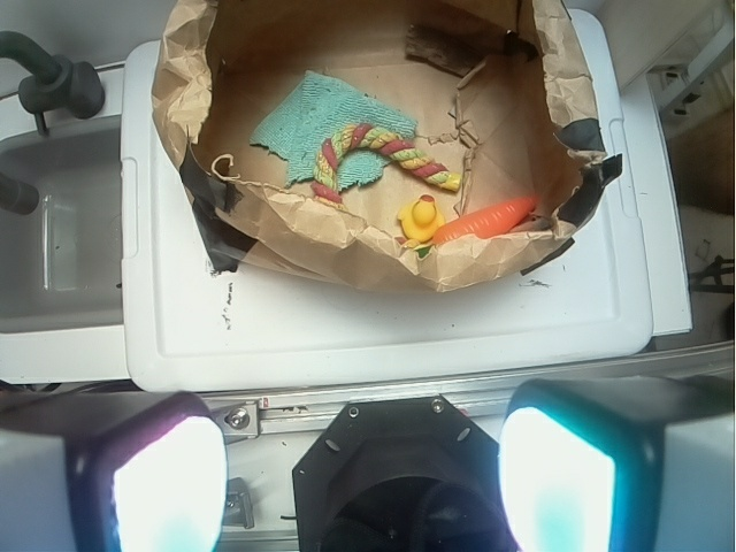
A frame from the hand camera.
Looking at this photo, what's the depth of point [66, 89] in millimeters? Tell me briefly.
Maybe 282 mm.
Give a pixel on the blue cloth, and its distance along the optical axis in millimeters.
[328, 131], 289 mm
Kindly provide the distance between point [541, 289] and point [491, 61]. Measure in millimeters. Tell me briefly.
Best guess: 184 mm.
Find the yellow toy duck. Give the pixel, then the depth in millimeters.
[422, 219], 276 mm
Can you tell how far the white lid at [378, 323] is from the camera in millimeters? Answer in a sentence.
Its depth is about 285 mm.
Find the orange toy carrot and give the pixel.
[490, 219]
